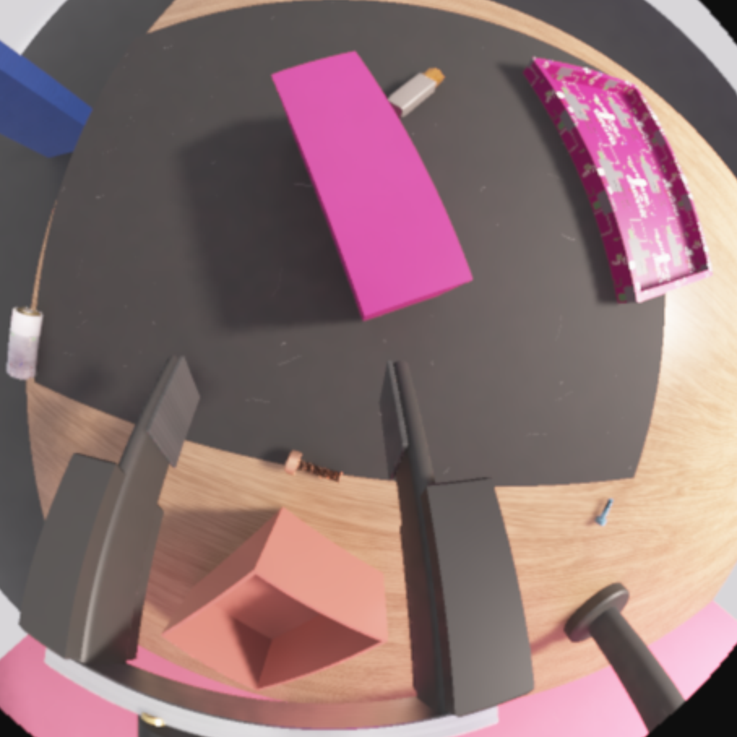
In this photo, of the spot at pixel (346, 176) and the bolt at (301, 465), the one closer to the camera is the spot at pixel (346, 176).
A string stretched from the battery at (23, 343) to the plug at (414, 91) would measure 379 mm.
The distance from the camera to the block at (370, 185) is 111 mm.
